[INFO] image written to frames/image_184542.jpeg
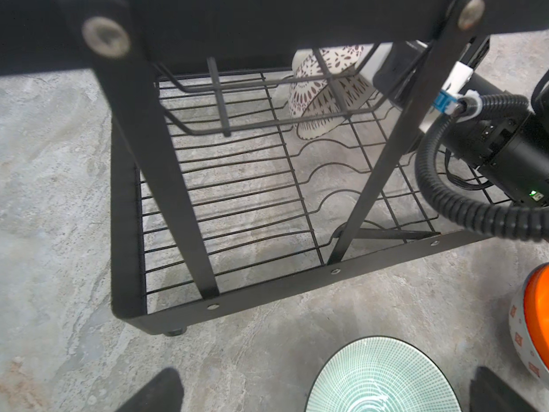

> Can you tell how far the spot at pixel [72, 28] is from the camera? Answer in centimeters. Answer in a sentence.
The camera's distance to the spot at pixel [72, 28] comes out to 6.9 centimetres.
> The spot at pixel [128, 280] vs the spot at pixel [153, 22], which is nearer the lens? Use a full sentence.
Of the two, the spot at pixel [128, 280] and the spot at pixel [153, 22], the one nearest the camera is the spot at pixel [153, 22].
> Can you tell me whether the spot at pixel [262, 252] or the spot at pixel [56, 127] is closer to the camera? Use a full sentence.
Of the spot at pixel [262, 252] and the spot at pixel [56, 127], nearest the camera position is the spot at pixel [262, 252].
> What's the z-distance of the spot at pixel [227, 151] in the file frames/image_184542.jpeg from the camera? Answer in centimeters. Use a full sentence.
The camera sees the spot at pixel [227, 151] in the file frames/image_184542.jpeg at a depth of 36.4 centimetres.
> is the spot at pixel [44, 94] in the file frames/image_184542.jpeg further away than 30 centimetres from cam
yes
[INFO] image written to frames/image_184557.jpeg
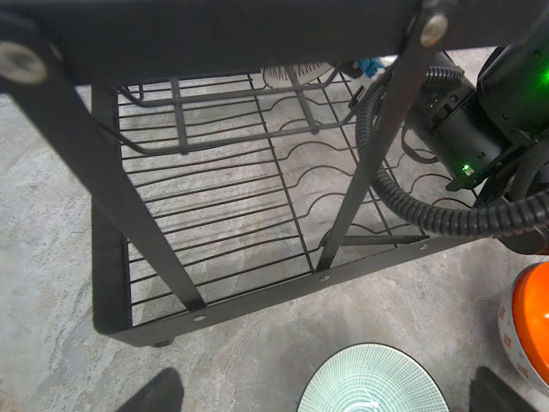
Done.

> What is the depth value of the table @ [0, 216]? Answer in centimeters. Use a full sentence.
By my estimate, the table @ [0, 216] is 32.4 centimetres from the camera.
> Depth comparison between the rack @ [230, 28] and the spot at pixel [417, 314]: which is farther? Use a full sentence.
Depth comparison of the rack @ [230, 28] and the spot at pixel [417, 314]: the farther is the spot at pixel [417, 314].
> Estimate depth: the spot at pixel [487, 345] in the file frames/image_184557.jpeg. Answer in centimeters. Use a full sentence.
Looking through the camera, the spot at pixel [487, 345] in the file frames/image_184557.jpeg is about 26.0 centimetres away.
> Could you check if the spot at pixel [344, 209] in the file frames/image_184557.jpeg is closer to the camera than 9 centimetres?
no
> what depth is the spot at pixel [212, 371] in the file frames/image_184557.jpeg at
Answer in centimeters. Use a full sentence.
Looking through the camera, the spot at pixel [212, 371] in the file frames/image_184557.jpeg is about 25.7 centimetres away.
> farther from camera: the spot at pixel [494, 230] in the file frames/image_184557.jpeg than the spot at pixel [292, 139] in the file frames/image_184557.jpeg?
no
